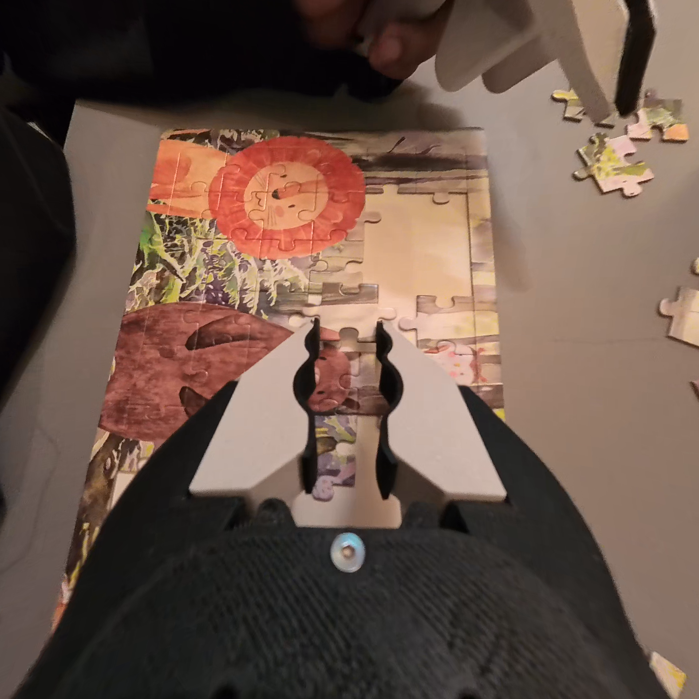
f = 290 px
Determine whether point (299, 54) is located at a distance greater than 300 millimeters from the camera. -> no
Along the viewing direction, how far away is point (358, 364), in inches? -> The depth is 6.3 inches.
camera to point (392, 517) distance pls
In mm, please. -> Around 143 millimeters.
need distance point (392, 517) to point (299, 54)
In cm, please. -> Roughly 27.1 centimeters.
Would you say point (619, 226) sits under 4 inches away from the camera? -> no
